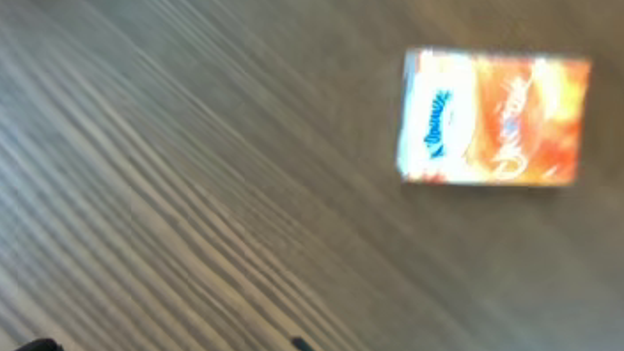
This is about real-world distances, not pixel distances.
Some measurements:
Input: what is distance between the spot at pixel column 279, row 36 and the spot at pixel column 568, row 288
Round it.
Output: approx 18cm
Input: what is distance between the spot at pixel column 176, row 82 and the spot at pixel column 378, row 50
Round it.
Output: approx 9cm
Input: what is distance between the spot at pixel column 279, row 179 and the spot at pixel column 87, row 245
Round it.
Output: approx 9cm
